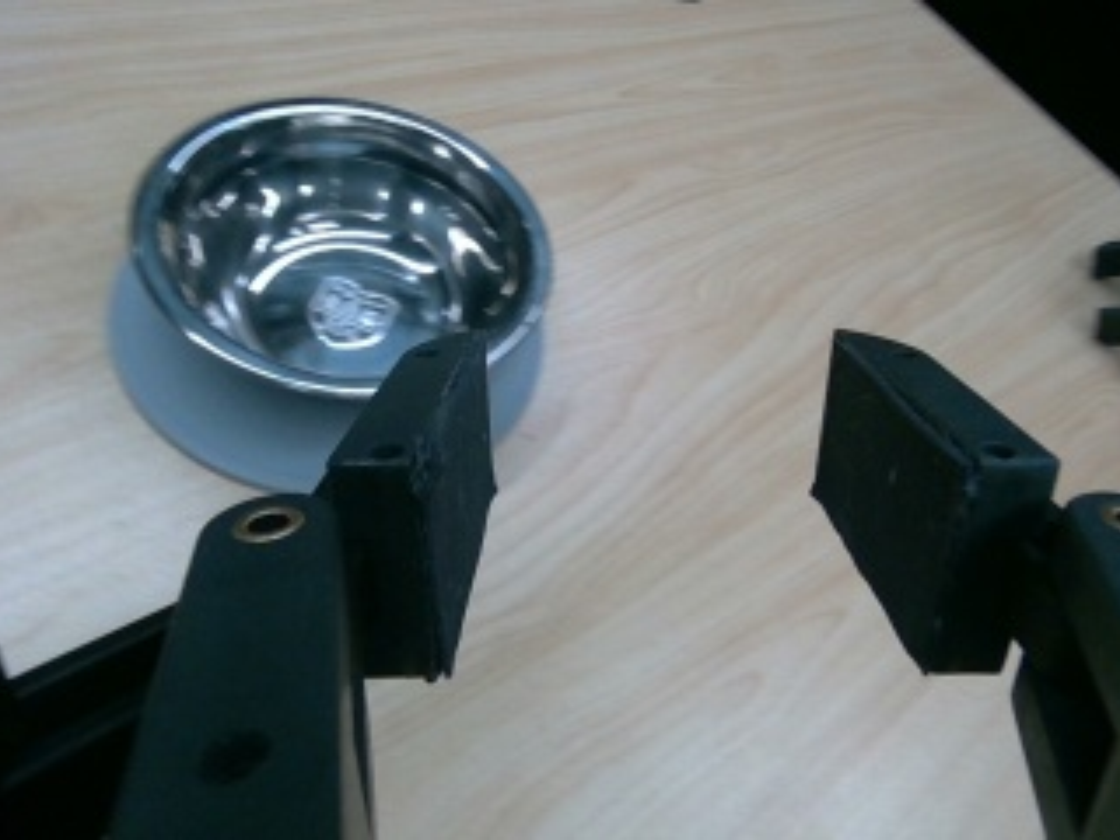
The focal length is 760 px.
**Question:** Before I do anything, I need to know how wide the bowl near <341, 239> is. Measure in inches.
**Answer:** ~5.2 inches

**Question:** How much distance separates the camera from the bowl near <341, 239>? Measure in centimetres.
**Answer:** ~31.0 centimetres

